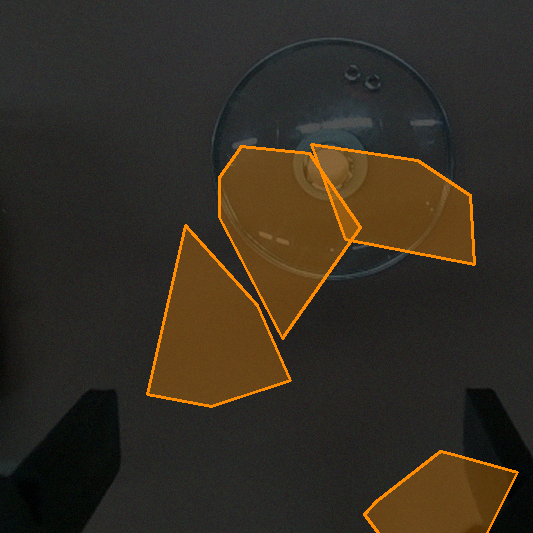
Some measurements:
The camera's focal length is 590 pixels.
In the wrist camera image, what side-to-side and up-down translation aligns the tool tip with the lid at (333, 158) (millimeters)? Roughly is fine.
13 to the right and 50 up

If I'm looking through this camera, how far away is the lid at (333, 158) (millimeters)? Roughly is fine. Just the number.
540

